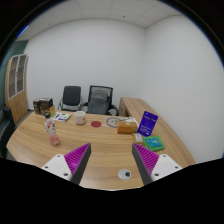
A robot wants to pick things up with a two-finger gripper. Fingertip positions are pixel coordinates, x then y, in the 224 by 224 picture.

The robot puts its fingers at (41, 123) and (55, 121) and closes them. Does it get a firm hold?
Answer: No

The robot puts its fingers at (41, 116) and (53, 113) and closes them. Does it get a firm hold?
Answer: No

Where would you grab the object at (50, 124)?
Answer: [[42, 119], [54, 118]]

